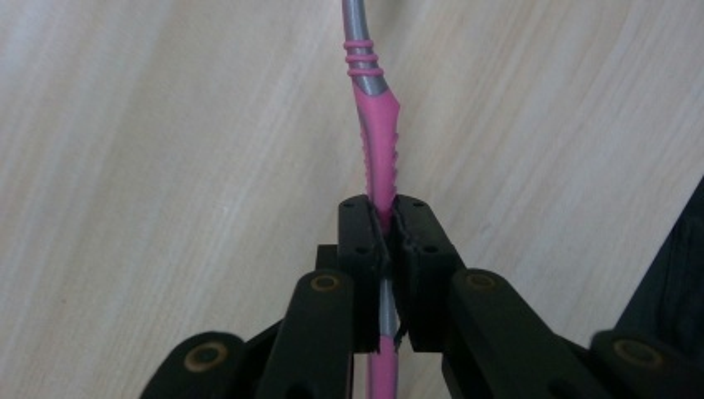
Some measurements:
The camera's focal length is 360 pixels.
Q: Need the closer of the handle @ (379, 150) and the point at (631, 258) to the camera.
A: the handle @ (379, 150)
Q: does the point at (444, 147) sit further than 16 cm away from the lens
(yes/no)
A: no
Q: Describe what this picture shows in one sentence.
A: A black gripper is holding a slim pink and grey handle, which looks like part of a toothbrush, above a pale wood-grain surface.
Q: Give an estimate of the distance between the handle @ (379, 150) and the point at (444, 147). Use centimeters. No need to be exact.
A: 4 cm
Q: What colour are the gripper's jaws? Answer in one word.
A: Black
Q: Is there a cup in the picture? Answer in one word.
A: No
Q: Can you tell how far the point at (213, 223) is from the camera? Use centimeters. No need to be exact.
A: 13 cm
